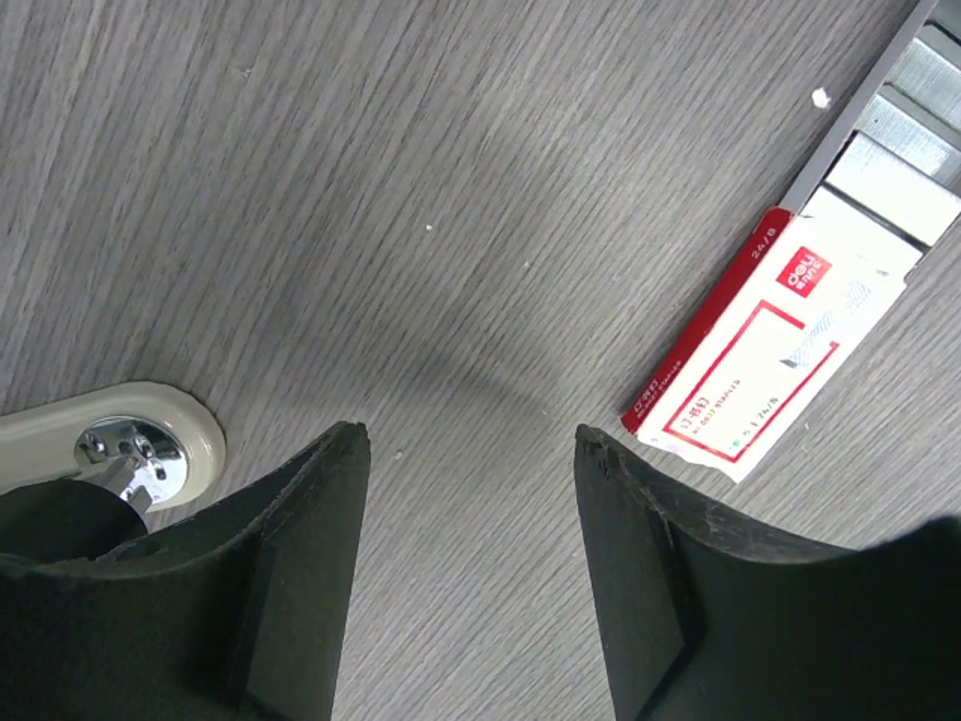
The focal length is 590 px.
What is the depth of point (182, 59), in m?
0.12
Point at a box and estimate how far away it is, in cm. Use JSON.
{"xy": [816, 277], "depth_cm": 14.2}
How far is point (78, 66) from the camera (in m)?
0.12
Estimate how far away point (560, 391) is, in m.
0.17
